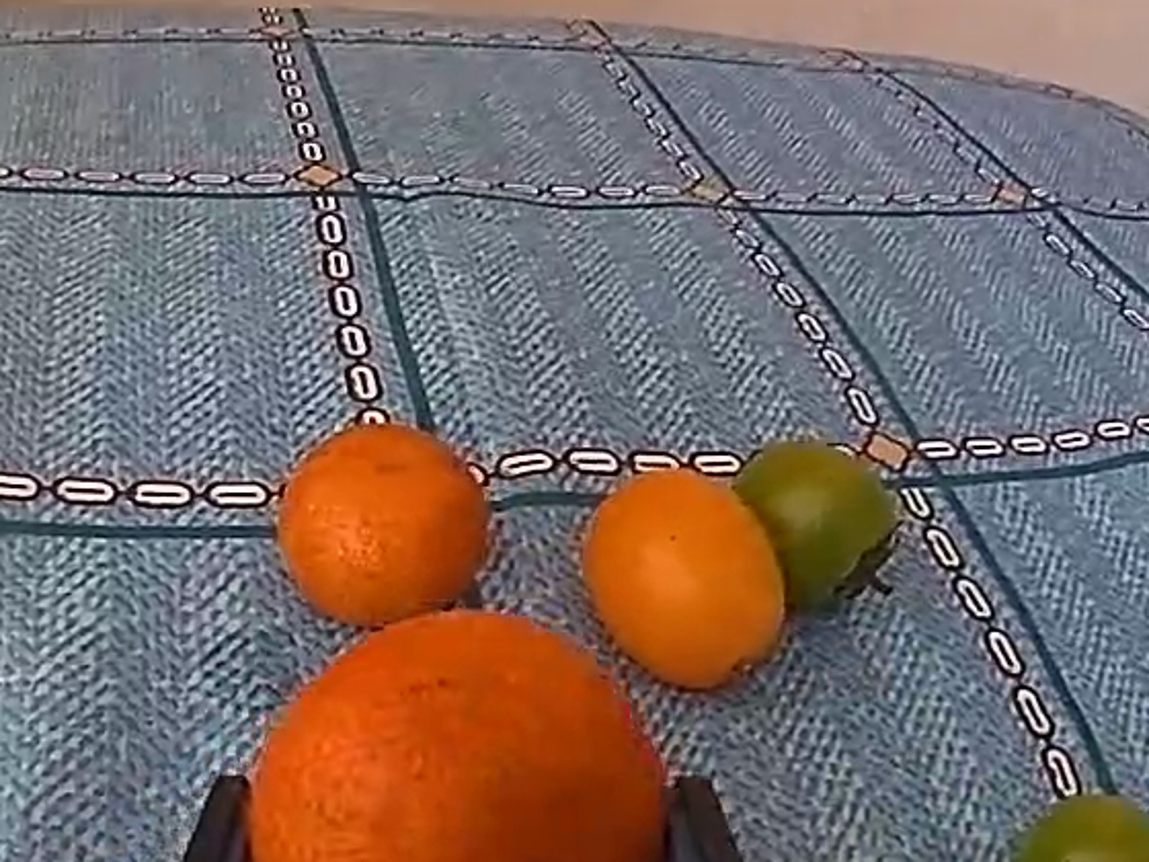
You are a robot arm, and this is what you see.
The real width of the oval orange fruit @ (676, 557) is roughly 3 cm.
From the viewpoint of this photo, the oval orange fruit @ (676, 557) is 23 cm away.
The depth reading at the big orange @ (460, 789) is 10 cm.
